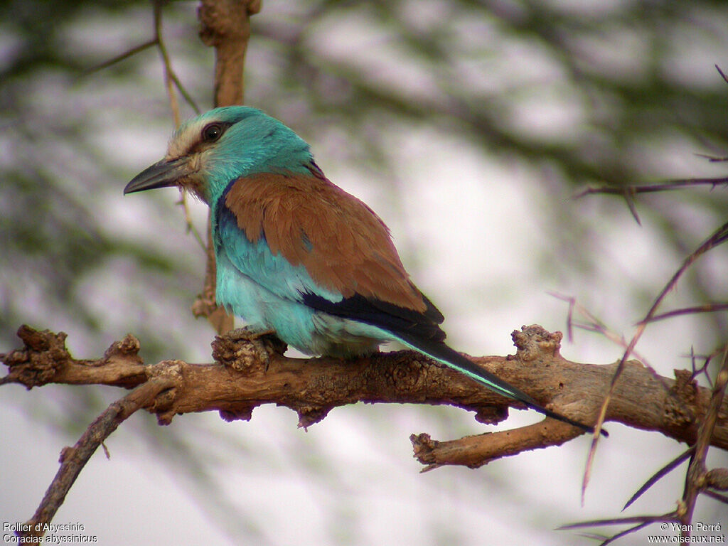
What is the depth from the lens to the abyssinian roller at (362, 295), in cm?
584.3
